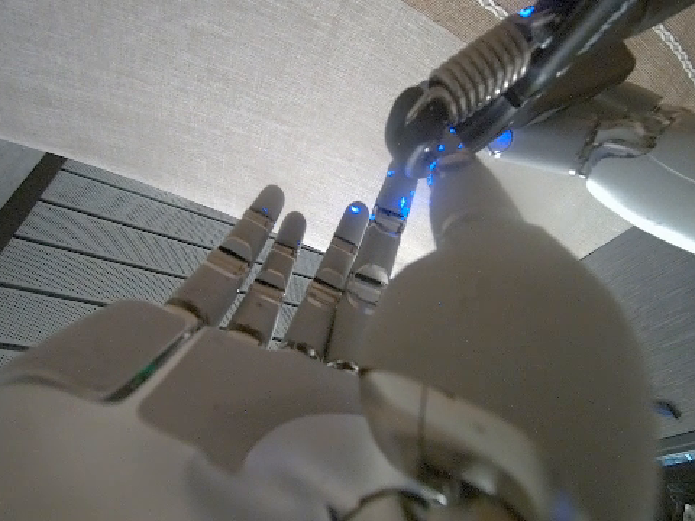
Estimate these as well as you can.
So how far away from us is point column 64, row 41 in this picture? A rough figure will do.
around 493mm

How far apart, point to point, are point column 676, row 86 and point column 34, row 298? A rough figure will do.
around 1740mm

So how far away from us is point column 34, row 298 in this picture? A rough figure will do.
around 1014mm

Of point column 164, row 233 and point column 369, row 48, which one is farther from the camera?
point column 164, row 233

Which is at a greater distance from the camera, point column 676, row 86 or point column 429, row 133?
point column 676, row 86

